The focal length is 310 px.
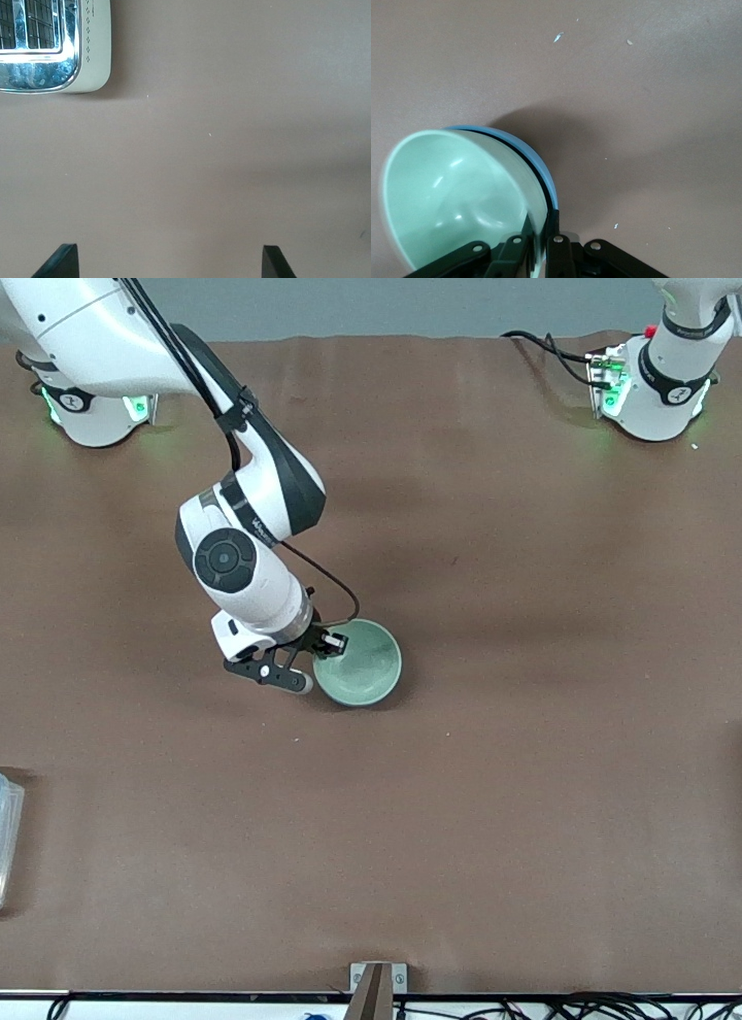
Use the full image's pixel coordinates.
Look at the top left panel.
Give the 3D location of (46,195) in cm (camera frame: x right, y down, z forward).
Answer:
(-28.3, 11.5, 63.5)

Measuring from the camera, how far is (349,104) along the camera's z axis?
588 millimetres

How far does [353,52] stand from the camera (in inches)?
22.60

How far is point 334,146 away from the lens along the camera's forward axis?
1.973ft

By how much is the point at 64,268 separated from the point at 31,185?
0.563 meters

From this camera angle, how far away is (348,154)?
603 millimetres

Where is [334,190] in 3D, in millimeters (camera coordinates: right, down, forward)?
(297, 103, 615)

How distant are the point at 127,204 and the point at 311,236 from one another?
0.384 m

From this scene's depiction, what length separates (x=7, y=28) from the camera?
447 mm

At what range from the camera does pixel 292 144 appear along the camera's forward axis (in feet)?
1.978

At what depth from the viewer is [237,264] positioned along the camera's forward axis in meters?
0.645

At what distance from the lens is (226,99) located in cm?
59.4

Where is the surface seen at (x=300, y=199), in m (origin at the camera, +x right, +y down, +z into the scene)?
(0.230, 0.121, 0.620)

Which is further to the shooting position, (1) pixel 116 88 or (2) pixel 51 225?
(2) pixel 51 225

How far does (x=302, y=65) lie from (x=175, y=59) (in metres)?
0.236

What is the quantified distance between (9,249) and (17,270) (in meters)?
0.050

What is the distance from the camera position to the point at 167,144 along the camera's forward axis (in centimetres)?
61.1

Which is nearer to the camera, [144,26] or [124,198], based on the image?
[144,26]

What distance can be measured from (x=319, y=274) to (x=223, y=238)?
0.218 m

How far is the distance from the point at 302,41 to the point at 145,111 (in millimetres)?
319

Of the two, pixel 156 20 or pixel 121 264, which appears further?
pixel 121 264
